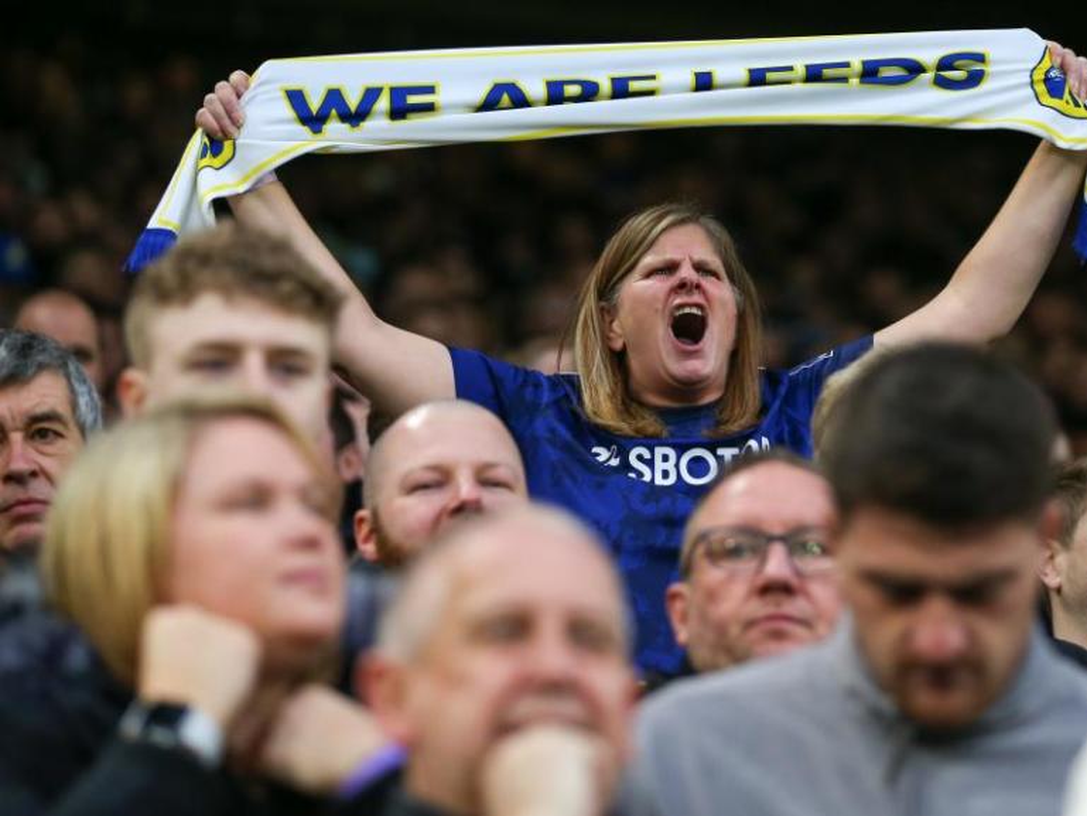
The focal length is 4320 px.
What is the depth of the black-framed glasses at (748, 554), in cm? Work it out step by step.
Endpoints: (686, 551), (831, 551)
True size ~ 24.5 cm
Size in the image = 831 - 686 = 145 px
Distance from the camera = focal length * true size / size in the image = 4320 * 24.5 / 145 = 729.9 cm
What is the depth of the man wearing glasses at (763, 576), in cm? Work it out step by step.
Endpoints: (754, 454), (754, 660)
True size ~ 34.8 cm
Size in the image = 660 - 454 = 206 px
Distance from the camera = focal length * true size / size in the image = 4320 * 34.8 / 206 = 729.8 cm
